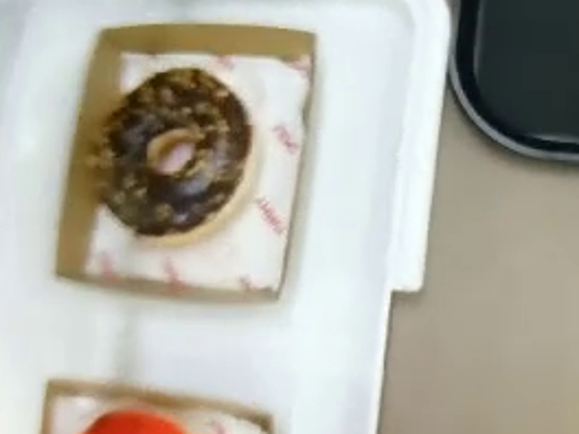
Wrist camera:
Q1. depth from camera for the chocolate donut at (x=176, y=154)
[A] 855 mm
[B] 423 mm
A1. B

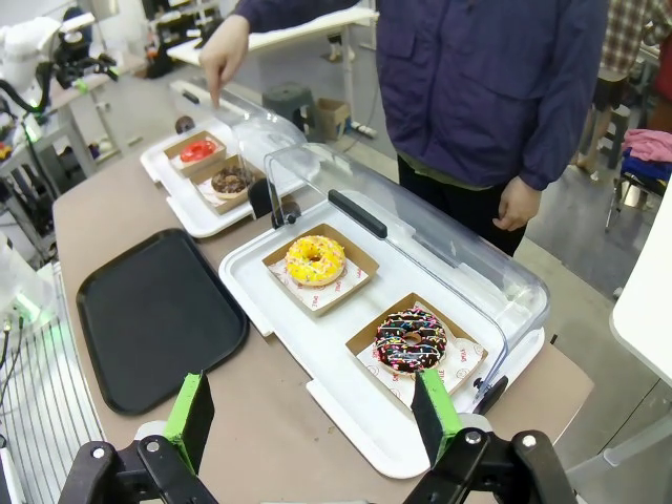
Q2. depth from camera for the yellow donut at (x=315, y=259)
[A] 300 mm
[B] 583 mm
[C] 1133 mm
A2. B

